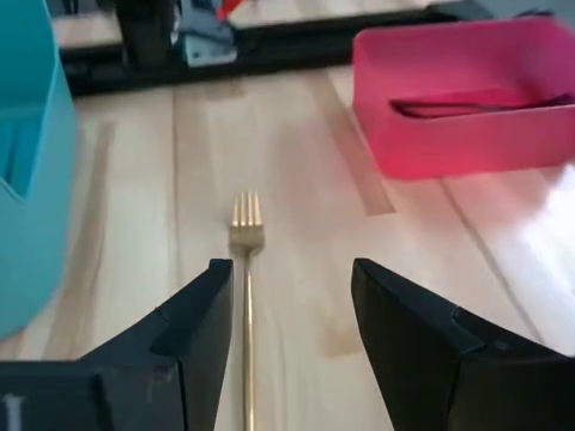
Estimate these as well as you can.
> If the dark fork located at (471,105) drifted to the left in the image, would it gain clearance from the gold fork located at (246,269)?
No
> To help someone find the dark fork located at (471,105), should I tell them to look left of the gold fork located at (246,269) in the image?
No
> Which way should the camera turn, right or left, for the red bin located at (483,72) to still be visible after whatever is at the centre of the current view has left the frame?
Right
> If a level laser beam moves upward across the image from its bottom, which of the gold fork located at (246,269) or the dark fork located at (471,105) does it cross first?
The gold fork
